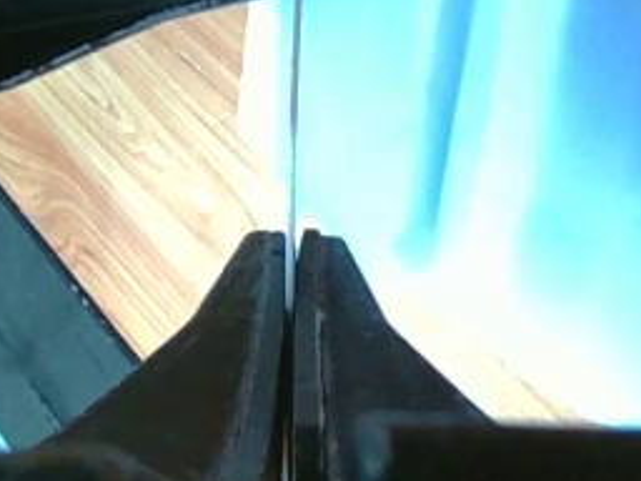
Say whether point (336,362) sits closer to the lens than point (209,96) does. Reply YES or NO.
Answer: YES
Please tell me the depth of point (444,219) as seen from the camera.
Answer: 21.7cm
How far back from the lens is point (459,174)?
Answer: 21.0cm
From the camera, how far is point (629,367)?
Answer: 19.1cm
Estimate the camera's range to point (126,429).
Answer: 8.0cm
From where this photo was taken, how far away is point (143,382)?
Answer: 9.2cm
